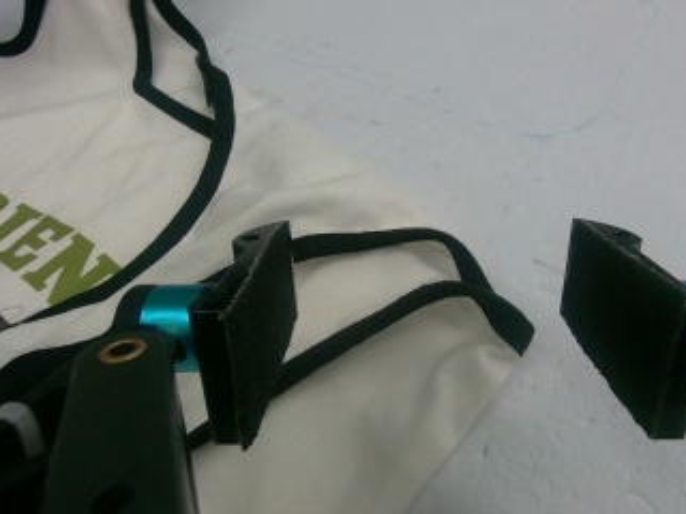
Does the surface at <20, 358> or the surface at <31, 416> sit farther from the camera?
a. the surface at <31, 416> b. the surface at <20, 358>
b.
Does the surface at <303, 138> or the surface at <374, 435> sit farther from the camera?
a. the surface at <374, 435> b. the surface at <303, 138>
b.
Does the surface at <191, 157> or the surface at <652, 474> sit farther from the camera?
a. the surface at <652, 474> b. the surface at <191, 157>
b.
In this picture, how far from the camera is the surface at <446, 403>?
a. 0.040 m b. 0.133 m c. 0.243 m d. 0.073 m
b.
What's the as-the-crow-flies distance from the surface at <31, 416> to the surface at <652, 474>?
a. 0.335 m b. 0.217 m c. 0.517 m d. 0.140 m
d.
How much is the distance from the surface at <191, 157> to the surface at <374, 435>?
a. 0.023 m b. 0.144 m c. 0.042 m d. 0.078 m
b.
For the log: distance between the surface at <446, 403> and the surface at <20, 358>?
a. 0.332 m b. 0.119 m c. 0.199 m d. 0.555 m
b.
